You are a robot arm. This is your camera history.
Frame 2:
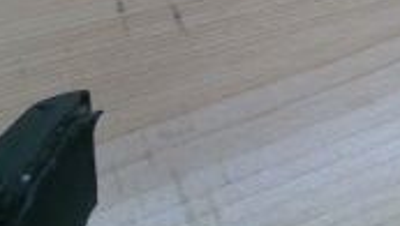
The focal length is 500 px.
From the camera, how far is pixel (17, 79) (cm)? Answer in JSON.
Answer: {"answer_cm": 19.2}
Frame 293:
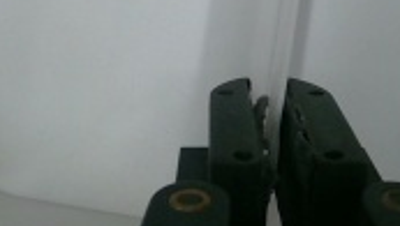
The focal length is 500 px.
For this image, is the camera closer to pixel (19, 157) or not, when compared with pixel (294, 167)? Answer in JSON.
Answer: {"answer": false}
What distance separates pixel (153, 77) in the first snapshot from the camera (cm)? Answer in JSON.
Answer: {"answer_cm": 19.3}
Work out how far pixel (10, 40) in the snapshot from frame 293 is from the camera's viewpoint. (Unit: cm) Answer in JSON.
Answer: {"answer_cm": 18.5}
